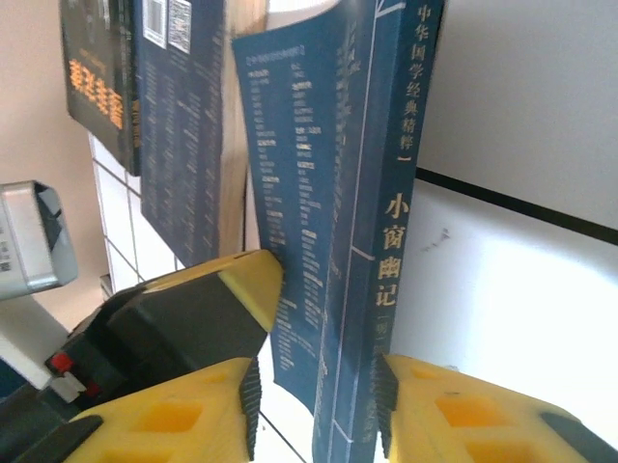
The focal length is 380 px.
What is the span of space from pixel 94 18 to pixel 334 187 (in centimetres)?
28.5

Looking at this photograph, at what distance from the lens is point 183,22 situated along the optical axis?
0.209 metres

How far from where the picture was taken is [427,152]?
0.131m

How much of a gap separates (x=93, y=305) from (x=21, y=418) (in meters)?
0.457

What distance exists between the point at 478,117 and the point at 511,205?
29 mm

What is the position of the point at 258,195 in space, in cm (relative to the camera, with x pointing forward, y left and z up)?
(19.5, 2.6, 2.1)

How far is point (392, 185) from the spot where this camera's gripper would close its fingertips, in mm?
57

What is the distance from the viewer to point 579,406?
0.111 m

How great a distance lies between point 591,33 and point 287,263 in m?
0.141

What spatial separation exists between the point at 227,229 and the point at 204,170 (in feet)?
0.125

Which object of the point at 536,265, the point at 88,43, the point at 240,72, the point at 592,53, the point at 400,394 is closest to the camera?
the point at 400,394

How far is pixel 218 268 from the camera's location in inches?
6.60

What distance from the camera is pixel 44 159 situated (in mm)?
433

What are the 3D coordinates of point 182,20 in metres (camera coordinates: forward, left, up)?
(0.211, 0.071, 0.120)

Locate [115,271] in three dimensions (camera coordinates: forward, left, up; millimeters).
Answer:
(512, 261, -48)

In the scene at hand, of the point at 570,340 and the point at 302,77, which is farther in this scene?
the point at 302,77

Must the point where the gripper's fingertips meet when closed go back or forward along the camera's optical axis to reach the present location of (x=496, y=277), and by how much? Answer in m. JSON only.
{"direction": "forward", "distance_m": 0.030}

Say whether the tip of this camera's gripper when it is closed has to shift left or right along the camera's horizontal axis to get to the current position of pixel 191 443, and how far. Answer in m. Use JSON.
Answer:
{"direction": "left", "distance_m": 0.020}

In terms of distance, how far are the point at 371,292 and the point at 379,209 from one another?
0.027 meters

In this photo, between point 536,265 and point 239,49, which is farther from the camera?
point 239,49

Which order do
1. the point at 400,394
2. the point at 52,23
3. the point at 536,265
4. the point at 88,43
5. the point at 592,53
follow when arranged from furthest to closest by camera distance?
1. the point at 52,23
2. the point at 88,43
3. the point at 536,265
4. the point at 592,53
5. the point at 400,394

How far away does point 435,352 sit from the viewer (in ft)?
0.485

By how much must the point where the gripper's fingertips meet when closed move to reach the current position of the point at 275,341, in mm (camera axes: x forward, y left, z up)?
(125, 21, -26)

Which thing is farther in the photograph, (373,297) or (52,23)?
(52,23)

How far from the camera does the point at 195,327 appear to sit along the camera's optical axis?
15.0 cm

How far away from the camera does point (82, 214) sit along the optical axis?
0.482m

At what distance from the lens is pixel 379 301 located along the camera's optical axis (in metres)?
0.122
